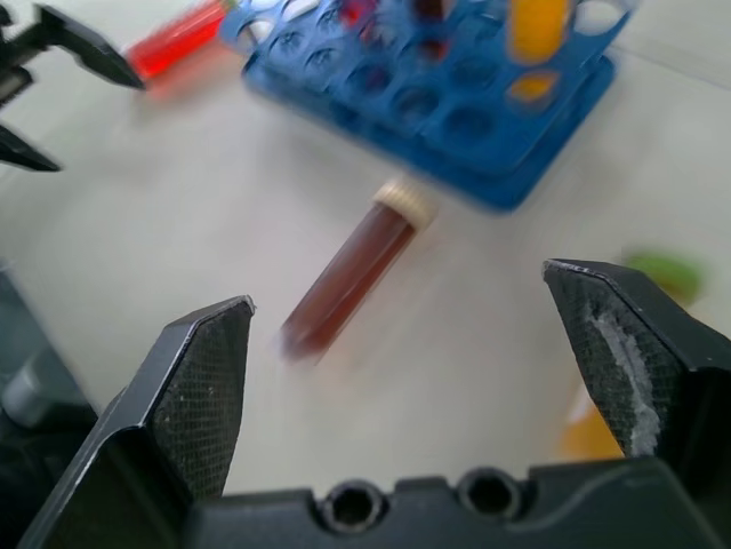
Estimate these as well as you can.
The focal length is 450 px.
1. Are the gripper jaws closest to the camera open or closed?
Open
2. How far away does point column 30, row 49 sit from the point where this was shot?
around 27.3 centimetres
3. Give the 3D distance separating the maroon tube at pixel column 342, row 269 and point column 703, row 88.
around 23.2 centimetres
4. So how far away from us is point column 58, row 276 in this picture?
around 30.8 centimetres
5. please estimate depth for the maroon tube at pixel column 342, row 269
around 23.9 centimetres
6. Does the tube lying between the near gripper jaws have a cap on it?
Yes, it has a pale cap on one end.
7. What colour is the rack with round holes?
Blue
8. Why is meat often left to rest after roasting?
Resting helps the meat keep its juices when it is cut.
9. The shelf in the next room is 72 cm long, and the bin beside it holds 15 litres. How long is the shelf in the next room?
The shelf in the next room is 72 cm long.
